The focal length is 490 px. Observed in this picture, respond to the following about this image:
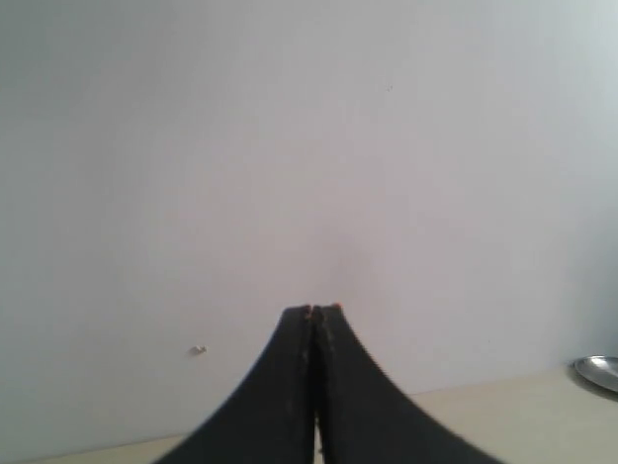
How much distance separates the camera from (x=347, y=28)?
691 millimetres

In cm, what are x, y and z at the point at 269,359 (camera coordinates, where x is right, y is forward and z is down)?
(-0.7, 9.1, 2.3)

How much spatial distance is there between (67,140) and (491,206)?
26.71 inches

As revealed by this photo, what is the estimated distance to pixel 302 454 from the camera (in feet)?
0.210

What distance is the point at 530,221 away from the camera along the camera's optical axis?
914 millimetres

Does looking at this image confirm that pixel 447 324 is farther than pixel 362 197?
Yes

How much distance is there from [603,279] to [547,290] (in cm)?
15.8

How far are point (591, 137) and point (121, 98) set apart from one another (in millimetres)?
816

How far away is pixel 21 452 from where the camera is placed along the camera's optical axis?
0.647 metres

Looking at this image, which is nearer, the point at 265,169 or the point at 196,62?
the point at 196,62

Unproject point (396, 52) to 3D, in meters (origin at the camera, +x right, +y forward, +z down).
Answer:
(0.131, 0.727, -0.270)

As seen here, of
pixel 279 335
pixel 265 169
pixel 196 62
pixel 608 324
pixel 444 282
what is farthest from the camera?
pixel 608 324

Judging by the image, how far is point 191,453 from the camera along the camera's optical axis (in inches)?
2.52

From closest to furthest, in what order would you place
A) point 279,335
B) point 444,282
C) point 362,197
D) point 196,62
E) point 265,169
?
point 279,335, point 196,62, point 265,169, point 362,197, point 444,282

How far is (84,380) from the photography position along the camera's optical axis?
662 millimetres

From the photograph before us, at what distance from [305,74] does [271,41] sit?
0.064m

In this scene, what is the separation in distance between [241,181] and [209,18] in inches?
8.53

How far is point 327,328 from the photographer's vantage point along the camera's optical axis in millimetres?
103

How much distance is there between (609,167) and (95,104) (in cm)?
91.1

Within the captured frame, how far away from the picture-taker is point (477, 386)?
3.056ft

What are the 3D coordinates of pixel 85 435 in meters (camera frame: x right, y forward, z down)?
(-0.302, 0.675, 0.275)

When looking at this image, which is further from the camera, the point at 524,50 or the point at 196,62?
the point at 524,50

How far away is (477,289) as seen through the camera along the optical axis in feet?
2.961
